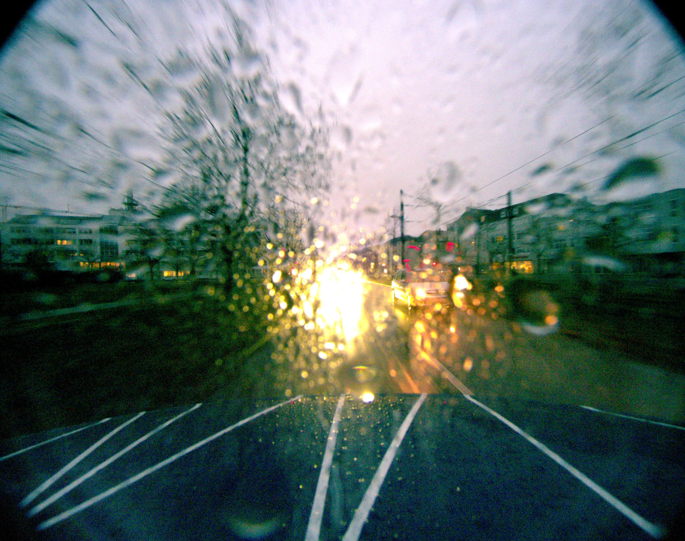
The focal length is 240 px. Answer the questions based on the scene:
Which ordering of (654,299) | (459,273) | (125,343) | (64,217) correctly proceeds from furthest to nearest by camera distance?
(64,217) > (459,273) > (654,299) > (125,343)

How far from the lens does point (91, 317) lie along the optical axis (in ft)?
30.4

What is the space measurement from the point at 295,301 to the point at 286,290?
8.82 metres

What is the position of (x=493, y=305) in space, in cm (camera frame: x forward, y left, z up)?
(898, -559, -119)

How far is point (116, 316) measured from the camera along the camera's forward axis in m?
9.28

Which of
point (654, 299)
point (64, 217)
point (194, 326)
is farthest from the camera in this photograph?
point (64, 217)

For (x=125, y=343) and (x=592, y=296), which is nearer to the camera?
(x=125, y=343)

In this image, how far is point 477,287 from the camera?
1776 cm

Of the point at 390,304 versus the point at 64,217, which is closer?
the point at 390,304

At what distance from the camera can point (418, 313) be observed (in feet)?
30.7

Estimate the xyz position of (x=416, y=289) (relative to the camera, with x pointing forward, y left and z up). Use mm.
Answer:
(9644, -2908, -652)

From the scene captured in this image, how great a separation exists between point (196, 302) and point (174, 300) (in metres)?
2.35

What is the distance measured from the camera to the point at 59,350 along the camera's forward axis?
5.19m

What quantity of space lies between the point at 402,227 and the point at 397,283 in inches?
445

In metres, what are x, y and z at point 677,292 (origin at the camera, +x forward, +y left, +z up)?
(11.22, -15.57, -0.91)

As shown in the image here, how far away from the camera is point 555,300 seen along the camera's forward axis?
10.4 metres

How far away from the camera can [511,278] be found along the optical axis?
70.4 feet

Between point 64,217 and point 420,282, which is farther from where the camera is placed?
point 64,217

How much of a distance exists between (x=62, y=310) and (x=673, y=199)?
198 feet

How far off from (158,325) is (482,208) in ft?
94.5

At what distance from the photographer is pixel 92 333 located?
6.69 meters

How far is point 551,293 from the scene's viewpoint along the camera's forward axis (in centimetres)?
1334

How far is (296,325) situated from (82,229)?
360 ft
